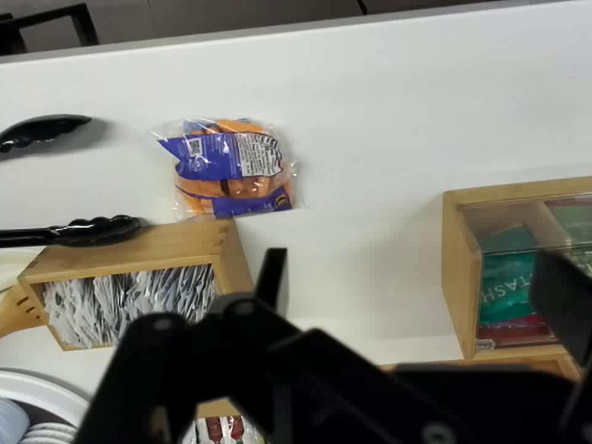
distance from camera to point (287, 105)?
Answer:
36.0cm from the camera.
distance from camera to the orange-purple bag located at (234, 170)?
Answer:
36.0cm from the camera.
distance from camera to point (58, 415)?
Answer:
53.9cm from the camera.
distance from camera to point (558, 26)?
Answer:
31.2cm from the camera.
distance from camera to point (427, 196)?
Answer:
39.3cm from the camera.
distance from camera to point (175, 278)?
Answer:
38.6cm from the camera.
